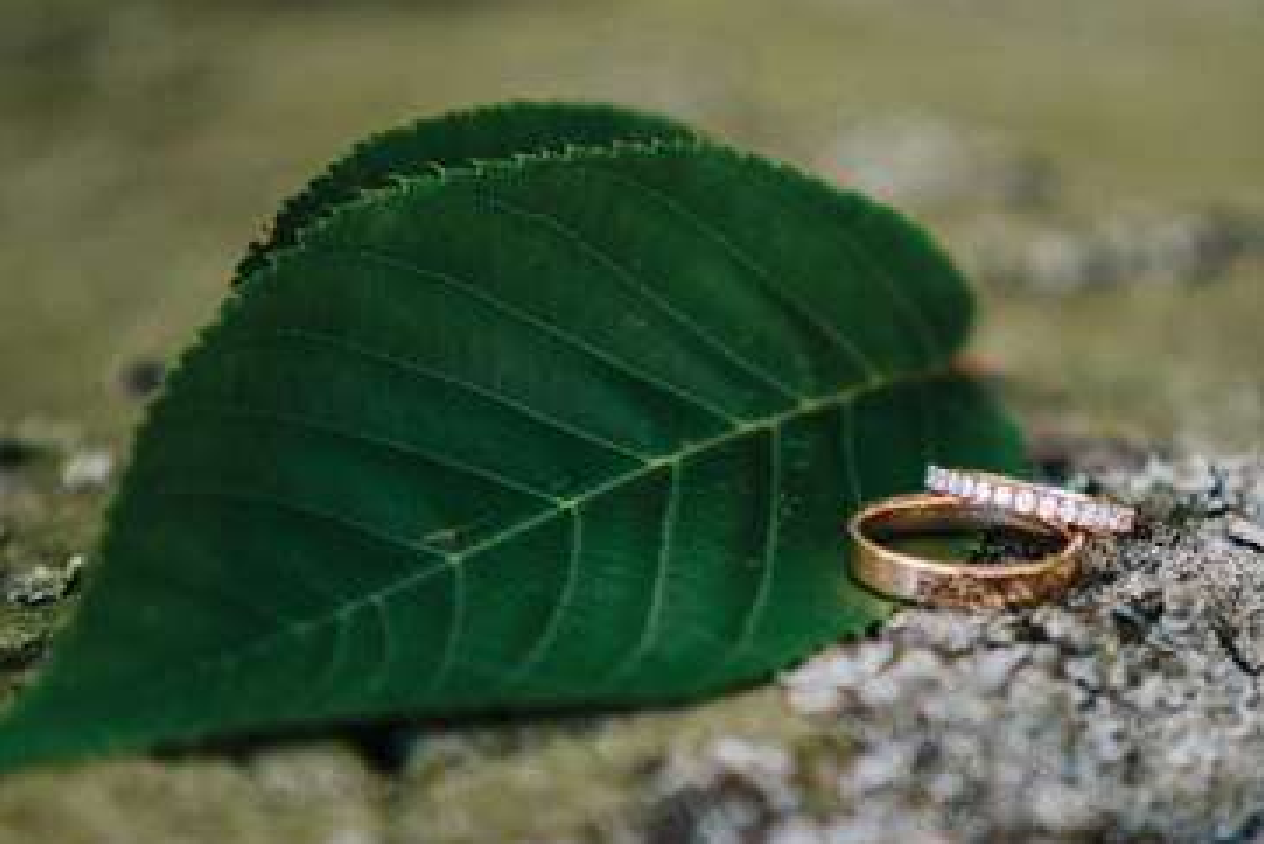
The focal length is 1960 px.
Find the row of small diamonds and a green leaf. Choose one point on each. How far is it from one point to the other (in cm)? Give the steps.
Row of small diamonds: pixel (1031, 499), depth ≈ 16.9 cm
Green leaf: pixel (512, 457), depth ≈ 15.5 cm
Gap across the image ≈ 4.3 cm
Depth gap = 16.9 - 15.5 = 1.4 cm
Total distance = sqrt(gap across the image^2 + depth gap^2) = sqrt(4.3^2 + 1.4^2) = 4.5 cm
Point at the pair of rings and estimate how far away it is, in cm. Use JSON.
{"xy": [978, 520], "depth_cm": 17.1}
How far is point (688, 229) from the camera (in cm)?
16.7
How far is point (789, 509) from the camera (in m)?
0.16
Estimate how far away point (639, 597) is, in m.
0.15
